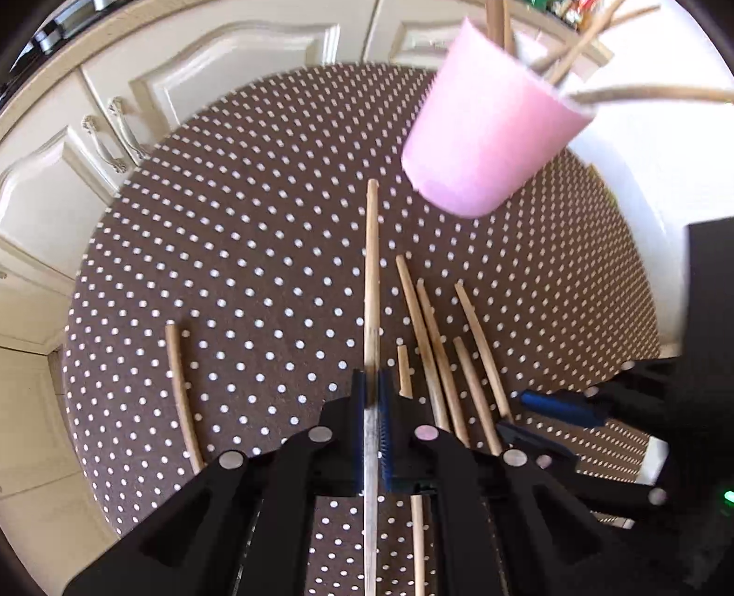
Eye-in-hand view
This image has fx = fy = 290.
Question: Which one is deeper in the image, the spot at pixel [386, 232] or the spot at pixel [603, 308]?
Answer: the spot at pixel [603, 308]

Question: How far is the spot at pixel [154, 419] from where the picture was taken?
Answer: 0.111 m

Question: What's the depth of the spot at pixel [286, 260] in this frame?
Answer: 0.147 m

Question: If you stretched a string from the spot at pixel [386, 232] straight to the spot at pixel [603, 308], how long would it be?
Answer: 0.208 m

Question: camera to the spot at pixel [331, 187] distance pls
Answer: 0.162 m

Question: how far away is the spot at pixel [445, 385] from the camera in this shot
Answer: 0.145 m

Question: From the camera, how far is the spot at pixel [266, 125]?
Answer: 0.166 m

Question: How far is the spot at pixel [286, 260] away from the spot at pixel [154, 419]?
Answer: 0.115 m

